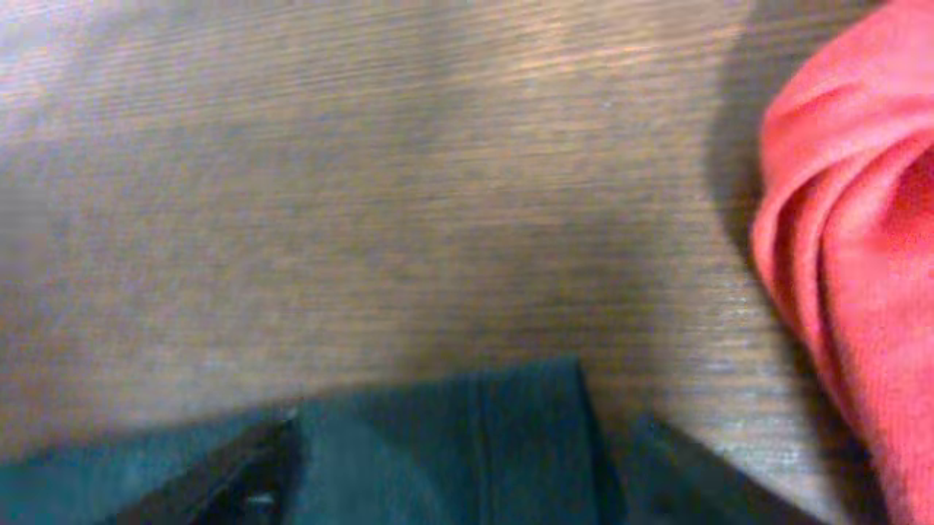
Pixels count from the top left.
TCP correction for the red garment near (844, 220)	Right: 0.07m, then up: 0.04m
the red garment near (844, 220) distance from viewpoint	0.09m
